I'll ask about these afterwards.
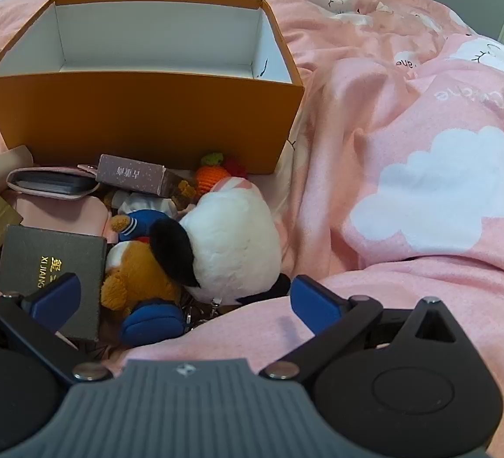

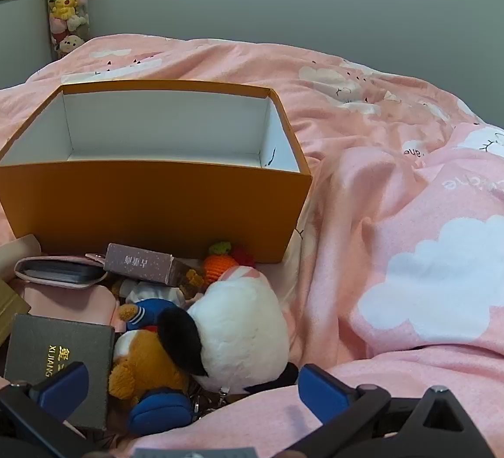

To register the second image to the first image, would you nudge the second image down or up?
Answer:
Up.
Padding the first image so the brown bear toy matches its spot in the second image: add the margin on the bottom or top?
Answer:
Top.
